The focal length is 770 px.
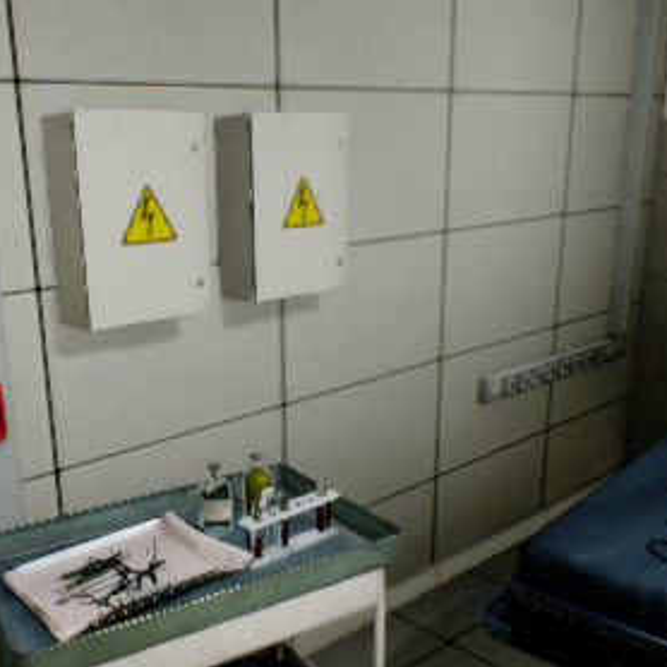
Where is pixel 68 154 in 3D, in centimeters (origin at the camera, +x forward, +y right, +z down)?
(172, -62, -41)

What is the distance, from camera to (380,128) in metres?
2.65

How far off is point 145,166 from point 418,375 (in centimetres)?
151

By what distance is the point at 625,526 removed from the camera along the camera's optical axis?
205 centimetres

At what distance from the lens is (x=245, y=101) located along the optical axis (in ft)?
7.32

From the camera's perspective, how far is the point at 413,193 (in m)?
2.82

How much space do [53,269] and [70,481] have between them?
572mm

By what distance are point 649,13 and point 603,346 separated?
1459mm

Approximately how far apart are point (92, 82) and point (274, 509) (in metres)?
1.14

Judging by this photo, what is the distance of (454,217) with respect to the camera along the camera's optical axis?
119 inches

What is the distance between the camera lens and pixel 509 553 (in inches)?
141

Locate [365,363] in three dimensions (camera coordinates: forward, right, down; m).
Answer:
(2.78, 0.09, 0.12)

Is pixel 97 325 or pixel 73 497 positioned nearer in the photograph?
pixel 97 325

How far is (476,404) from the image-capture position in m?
3.31

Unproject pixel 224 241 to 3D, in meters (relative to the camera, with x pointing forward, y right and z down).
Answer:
(2.20, -0.33, -0.26)

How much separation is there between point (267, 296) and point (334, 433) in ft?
2.39

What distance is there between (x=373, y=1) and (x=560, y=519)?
166cm

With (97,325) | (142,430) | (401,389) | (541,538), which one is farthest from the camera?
(401,389)

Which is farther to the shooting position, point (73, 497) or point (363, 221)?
point (363, 221)

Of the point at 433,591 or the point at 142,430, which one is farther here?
the point at 433,591

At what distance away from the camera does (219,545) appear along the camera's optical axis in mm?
1734

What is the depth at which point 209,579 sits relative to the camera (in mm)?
1640

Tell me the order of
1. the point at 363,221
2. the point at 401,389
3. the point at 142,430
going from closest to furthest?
the point at 142,430 < the point at 363,221 < the point at 401,389
